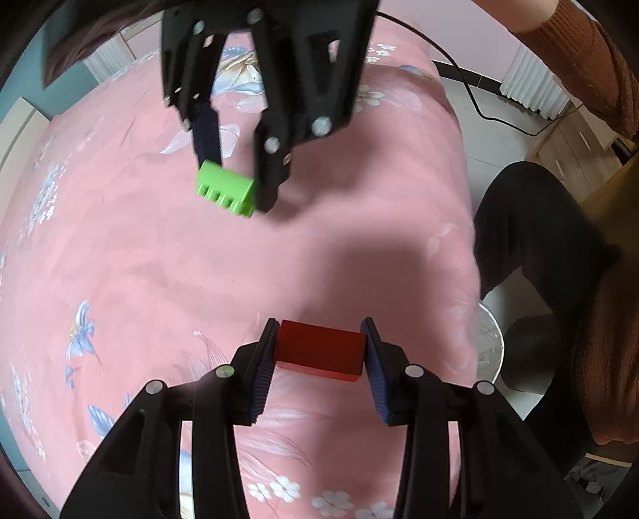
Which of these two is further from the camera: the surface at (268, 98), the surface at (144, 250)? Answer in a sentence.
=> The surface at (144, 250) is further away.
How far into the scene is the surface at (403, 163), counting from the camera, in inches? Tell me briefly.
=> Roughly 7.8 inches from the viewpoint.
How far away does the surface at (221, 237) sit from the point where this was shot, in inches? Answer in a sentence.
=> The surface at (221, 237) sits about 7.6 inches away.
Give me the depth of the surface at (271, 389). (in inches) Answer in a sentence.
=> The camera is 6.1 inches from the surface at (271, 389).
